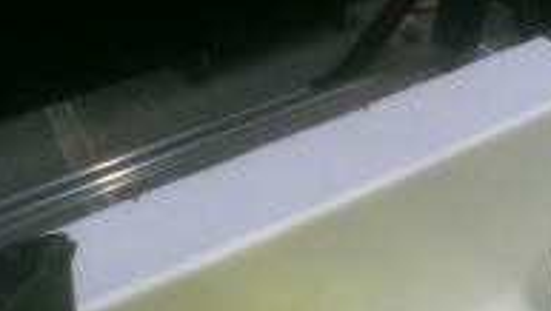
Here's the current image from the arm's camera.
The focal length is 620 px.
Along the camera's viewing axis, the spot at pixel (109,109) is 131 cm out.
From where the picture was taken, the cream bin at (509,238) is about 20 cm away.
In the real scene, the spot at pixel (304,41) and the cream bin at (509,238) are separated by 132 cm, point to point.
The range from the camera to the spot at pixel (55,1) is 98 cm.
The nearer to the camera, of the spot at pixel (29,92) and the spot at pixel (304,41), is the spot at pixel (29,92).
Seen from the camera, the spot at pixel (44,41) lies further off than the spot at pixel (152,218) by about 77 cm.
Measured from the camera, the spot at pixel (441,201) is 17 cm away.
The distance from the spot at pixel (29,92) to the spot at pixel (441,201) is 103 cm.
